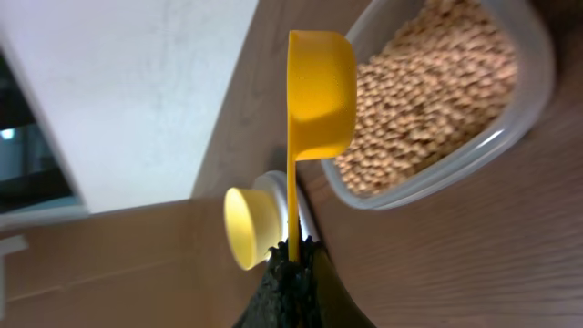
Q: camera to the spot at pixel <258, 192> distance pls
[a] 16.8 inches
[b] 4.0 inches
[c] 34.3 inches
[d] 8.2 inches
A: a
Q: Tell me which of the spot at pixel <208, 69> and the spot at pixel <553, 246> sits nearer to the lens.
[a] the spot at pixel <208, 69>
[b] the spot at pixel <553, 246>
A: b
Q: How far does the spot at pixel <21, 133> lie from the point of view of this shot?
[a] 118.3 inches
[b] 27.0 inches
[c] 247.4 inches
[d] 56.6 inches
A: b
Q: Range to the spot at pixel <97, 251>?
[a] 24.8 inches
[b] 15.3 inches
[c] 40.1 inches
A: c
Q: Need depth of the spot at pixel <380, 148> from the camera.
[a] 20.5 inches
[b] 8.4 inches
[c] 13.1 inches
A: b
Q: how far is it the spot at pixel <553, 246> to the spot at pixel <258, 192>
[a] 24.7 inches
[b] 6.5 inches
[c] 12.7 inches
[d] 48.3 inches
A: c
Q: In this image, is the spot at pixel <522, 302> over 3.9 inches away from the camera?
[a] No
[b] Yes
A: b
